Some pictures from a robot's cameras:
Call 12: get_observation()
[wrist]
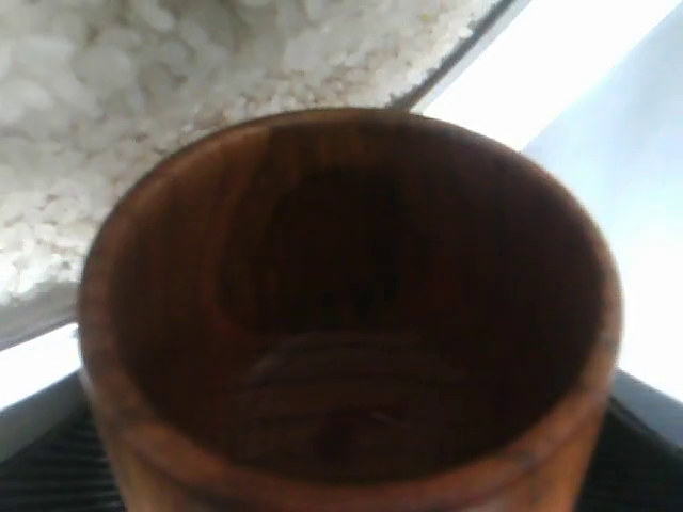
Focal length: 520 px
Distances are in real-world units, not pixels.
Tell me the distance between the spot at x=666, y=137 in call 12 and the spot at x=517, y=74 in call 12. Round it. 25 cm
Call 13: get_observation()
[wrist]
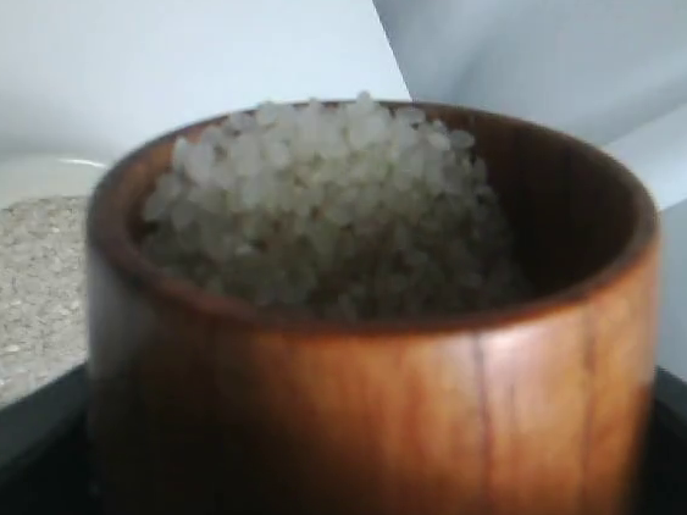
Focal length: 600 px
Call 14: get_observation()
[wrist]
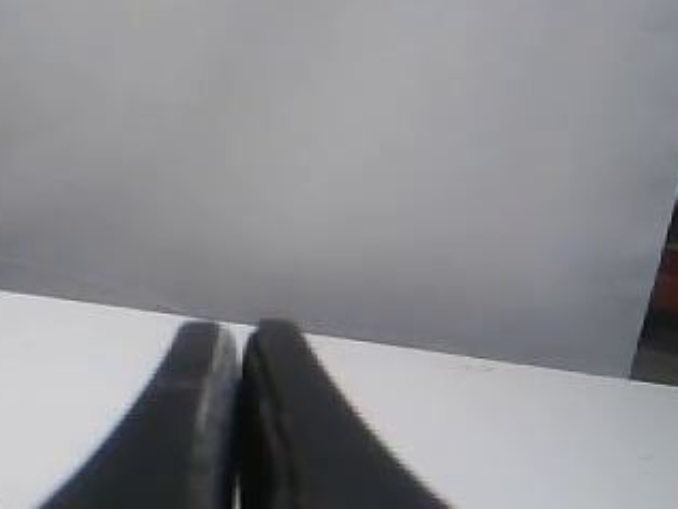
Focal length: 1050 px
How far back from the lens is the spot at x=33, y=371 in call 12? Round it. 20 cm
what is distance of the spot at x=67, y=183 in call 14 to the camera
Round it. 82 cm
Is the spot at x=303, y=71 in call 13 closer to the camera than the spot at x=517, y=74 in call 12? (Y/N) N
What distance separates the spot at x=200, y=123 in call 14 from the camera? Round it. 79 cm
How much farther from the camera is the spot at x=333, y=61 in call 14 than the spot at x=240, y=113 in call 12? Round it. 62 cm
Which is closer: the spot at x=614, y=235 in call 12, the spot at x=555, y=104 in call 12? the spot at x=555, y=104 in call 12
